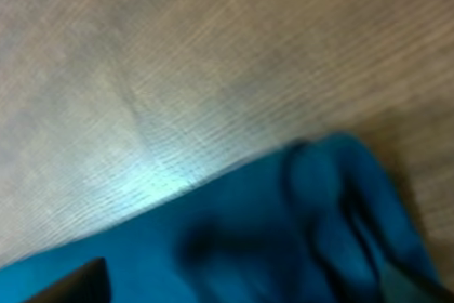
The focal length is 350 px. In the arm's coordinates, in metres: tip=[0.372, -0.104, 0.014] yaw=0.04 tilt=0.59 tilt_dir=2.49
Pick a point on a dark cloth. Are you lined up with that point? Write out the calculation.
Dark cloth: at (250, 263)
Going straight down, the gripper lands at: (285, 249)
Error right in the picture ≈ -0.013 m
Error up in the picture ≈ -0.007 m
Picture right, in the arm's axes = (cos(yaw), sin(yaw)) = (cos(0.04), sin(0.04)) = (0.999, 0.040)
Picture up, in the arm's axes = (-sin(yaw), cos(yaw)) = (-0.040, 0.999)
Move = error right · picture right + error up · picture up = -0.013 · (0.999, 0.040) + (-0.007) · (-0.040, 0.999) = (-0.013, -0.008) m
New position = tip + move = (0.372, -0.104) + (-0.013, -0.008) = (0.359, -0.112) m
Distance to move = √((-0.013)² + (-0.008)²) = 0.015 m
Lined up (within 0.02 m)? 0.015 < 0.02, so yes
